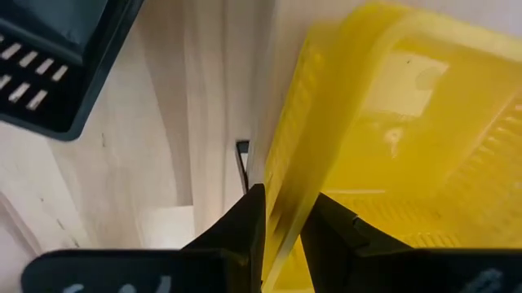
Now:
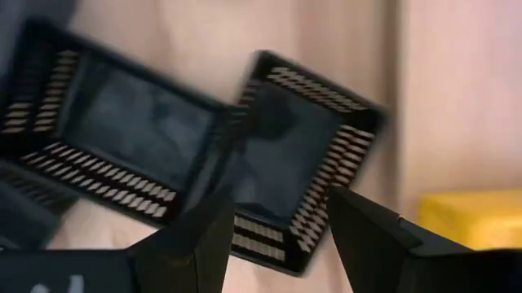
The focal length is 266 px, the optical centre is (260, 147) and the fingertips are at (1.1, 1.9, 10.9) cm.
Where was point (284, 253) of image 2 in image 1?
[44, 95]
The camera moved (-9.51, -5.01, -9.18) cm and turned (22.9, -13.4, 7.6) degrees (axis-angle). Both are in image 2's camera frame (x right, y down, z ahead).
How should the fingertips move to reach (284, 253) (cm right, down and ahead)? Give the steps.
In image 1: (44, 95)
Lens distortion: small
With the camera's turn undone = (44, 95) rotated by (-22.9, 13.4, -7.6) degrees = (131, 225)
Shift in x = 131 - 284 = -153 px
Pixels from centre = 131 - 260 = -129 px
Depth = (focal length * move right - pixels from centre * move ahead) / shift = (266 * (-9.51) - (-129) * (-9.18)) / (-153) = (-2529.66 - 1184.22) / (-153) = -3713.88 / (-153) = 24.3 cm
Right of the camera = (x - centre x) * depth / focal length = (284 - 260) * 24.3 / 266 = 2.2 cm
Down from the camera = (y - centre y) * depth / focal length = (253 - 147) * 24.3 / 266 = 9.7 cm
From the fingertips = (right, down, depth) - fingertips = (2.2, 9.7, 24.3) - (1.1, 1.9, 10.9) = (1.1, 7.8, 13.4) cm
Between the fingers? no
